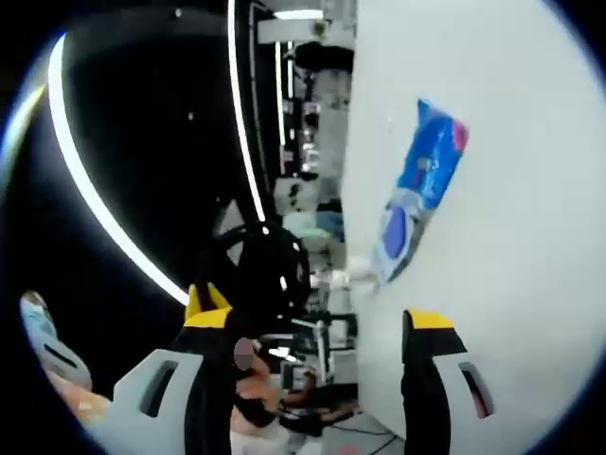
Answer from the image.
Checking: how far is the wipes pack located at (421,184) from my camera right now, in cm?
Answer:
23.9 cm
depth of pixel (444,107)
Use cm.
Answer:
17.4 cm
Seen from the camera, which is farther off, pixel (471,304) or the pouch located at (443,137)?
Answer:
the pouch located at (443,137)
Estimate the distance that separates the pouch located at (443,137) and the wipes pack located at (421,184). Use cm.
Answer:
7.5 cm
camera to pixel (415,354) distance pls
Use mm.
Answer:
61 mm
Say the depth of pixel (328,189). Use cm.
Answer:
315.8 cm
